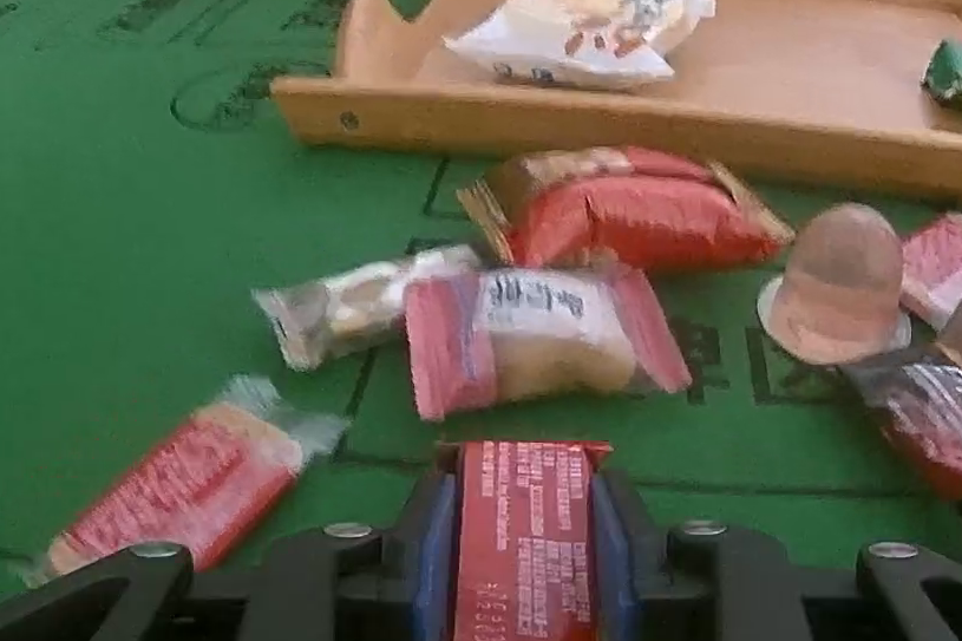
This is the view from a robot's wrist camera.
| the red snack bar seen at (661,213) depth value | 252 mm. |
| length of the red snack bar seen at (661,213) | 94 mm. |
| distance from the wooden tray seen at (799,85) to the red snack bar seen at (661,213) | 174 mm. |
